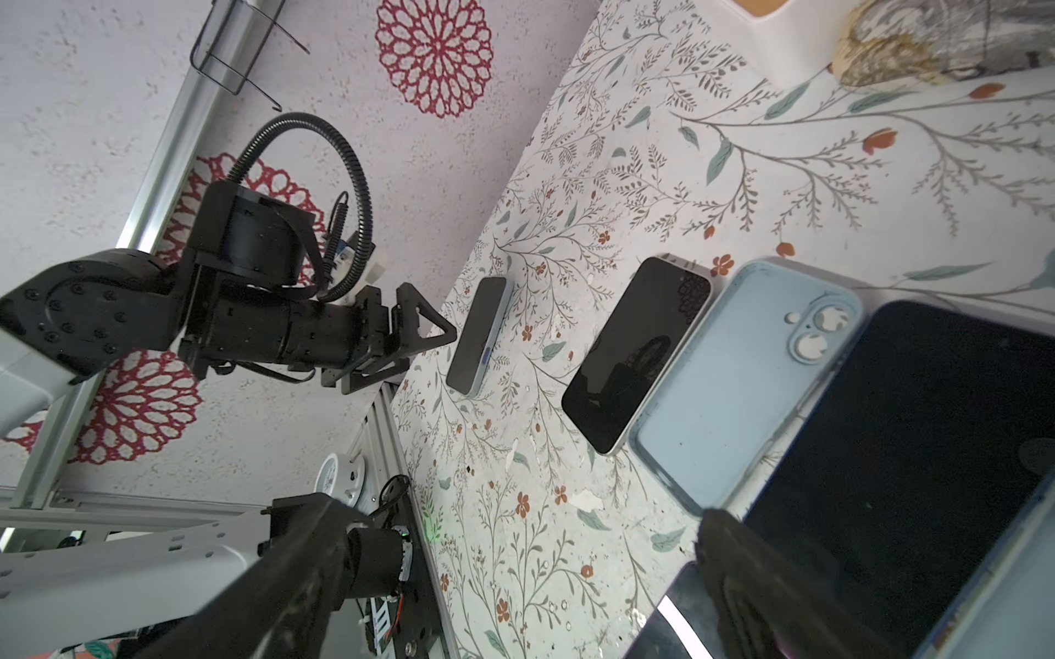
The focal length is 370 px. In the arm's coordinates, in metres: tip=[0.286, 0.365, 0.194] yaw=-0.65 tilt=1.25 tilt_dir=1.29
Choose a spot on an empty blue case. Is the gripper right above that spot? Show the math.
Empty blue case: at (742, 376)
Going straight down, the gripper lands at: (774, 571)
Error right in the image: about 0.018 m (as if seen from straight overhead; perspective puts the point's pixel left of the landing spot)
Error up in the image: about 0.098 m
Image right, in the arm's axes = (cos(yaw), sin(yaw)) = (cos(-0.65), sin(-0.65)) = (0.796, -0.605)
Image up, in the arm's axes = (-sin(yaw), cos(yaw)) = (0.605, 0.796)
Move = error right * image right + error up * image up = 0.018 * (0.796, -0.605) + 0.098 * (0.605, 0.796) = (0.074, 0.067) m
Target = tip + move = (0.286, 0.365) + (0.074, 0.067) = (0.360, 0.432) m
Distance to move = sqrt(0.074^2 + 0.067^2) = 0.100 m
Lined up (within 0.02 m)? 0.100 >= 0.02, so no
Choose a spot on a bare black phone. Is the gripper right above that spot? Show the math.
Bare black phone: at (914, 457)
Going straight down, the gripper lands at: (774, 571)
Error right in the image: about 0.074 m
Error up in the image: about 0.036 m
Image right, in the arm's axes = (cos(yaw), sin(yaw)) = (cos(-0.65), sin(-0.65)) = (0.796, -0.605)
Image up, in the arm's axes = (-sin(yaw), cos(yaw)) = (0.605, 0.796)
Move = error right * image right + error up * image up = 0.074 * (0.796, -0.605) + 0.036 * (0.605, 0.796) = (0.081, -0.016) m
Target = tip + move = (0.286, 0.365) + (0.081, -0.016) = (0.367, 0.349) m
Distance to move = sqrt(0.081^2 + (-0.016)^2) = 0.083 m
Lined up (within 0.02 m)? 0.083 >= 0.02, so no
